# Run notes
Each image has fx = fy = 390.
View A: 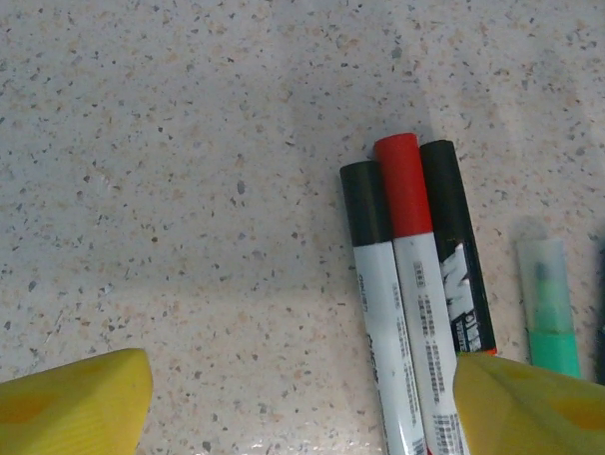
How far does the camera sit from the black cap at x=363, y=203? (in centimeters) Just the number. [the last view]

14.4

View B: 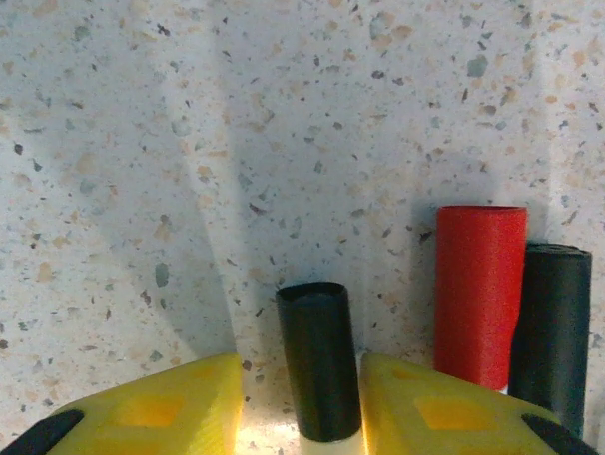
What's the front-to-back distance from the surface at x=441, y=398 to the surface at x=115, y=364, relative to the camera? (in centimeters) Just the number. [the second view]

2.2

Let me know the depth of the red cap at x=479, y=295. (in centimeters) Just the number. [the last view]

7.9

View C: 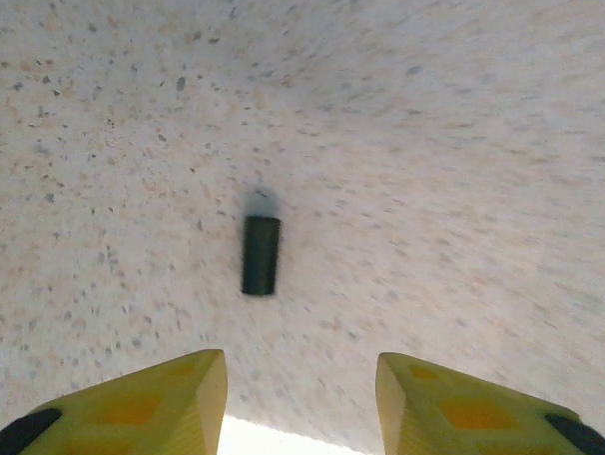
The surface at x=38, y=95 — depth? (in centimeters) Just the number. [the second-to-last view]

8.3

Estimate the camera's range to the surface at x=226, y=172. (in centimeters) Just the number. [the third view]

16.0

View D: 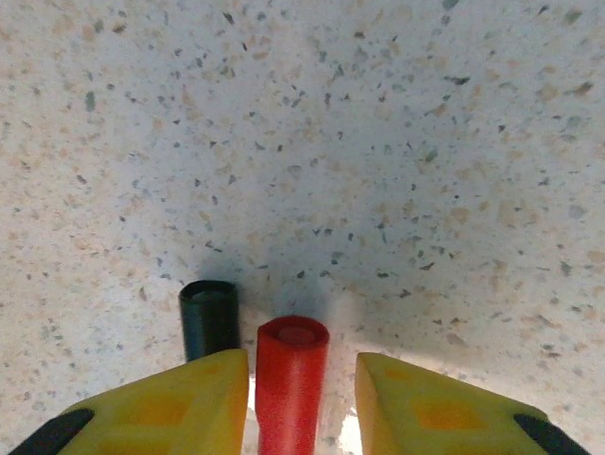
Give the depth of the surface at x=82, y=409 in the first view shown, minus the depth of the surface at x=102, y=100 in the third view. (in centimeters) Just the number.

-8.5

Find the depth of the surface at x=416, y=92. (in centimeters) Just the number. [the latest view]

8.8

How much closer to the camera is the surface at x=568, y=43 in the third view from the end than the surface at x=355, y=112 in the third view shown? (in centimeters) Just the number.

7.5

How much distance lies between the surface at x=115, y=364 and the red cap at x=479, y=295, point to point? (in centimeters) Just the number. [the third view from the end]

8.4

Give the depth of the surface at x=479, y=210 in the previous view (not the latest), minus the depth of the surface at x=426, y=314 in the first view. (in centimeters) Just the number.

3.2

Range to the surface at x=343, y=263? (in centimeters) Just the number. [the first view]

15.8

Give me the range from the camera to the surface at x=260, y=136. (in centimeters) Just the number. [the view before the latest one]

15.9

